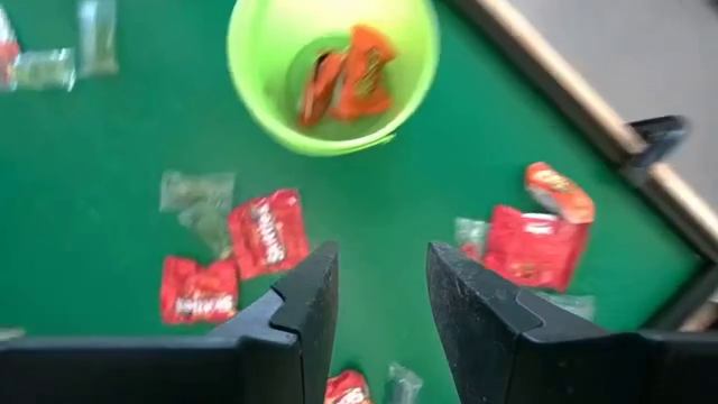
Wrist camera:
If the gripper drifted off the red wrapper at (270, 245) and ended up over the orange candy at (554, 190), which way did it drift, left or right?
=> right
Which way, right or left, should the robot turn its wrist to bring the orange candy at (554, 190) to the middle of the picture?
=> right
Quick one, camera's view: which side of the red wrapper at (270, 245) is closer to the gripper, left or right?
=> right
